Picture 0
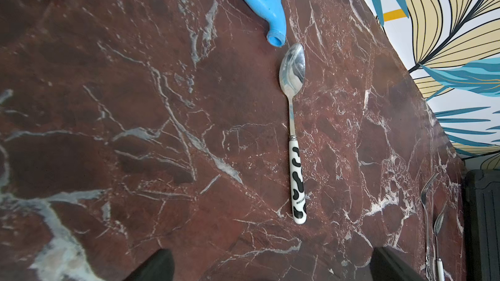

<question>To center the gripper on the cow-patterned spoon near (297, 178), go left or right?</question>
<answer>right</answer>
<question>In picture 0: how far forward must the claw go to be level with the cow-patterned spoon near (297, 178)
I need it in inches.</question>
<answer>4.6 inches</answer>
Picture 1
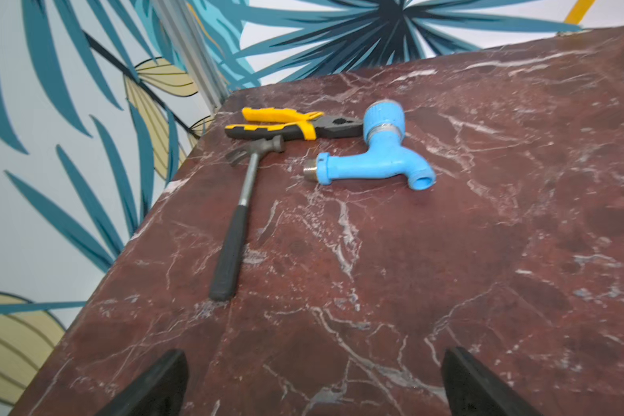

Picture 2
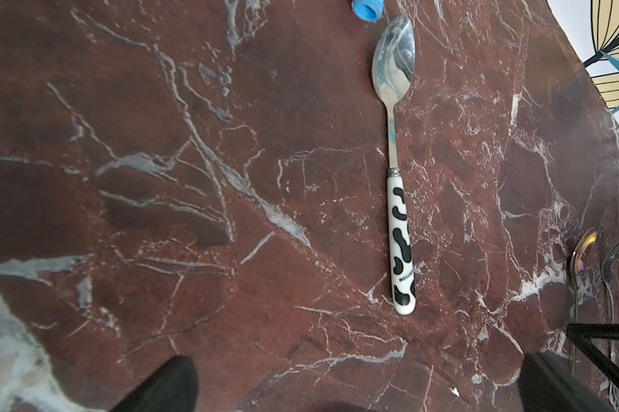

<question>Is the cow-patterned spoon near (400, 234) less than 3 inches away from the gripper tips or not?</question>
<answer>no</answer>
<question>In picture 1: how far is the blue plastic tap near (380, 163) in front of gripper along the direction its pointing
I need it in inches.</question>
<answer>6.0 inches</answer>
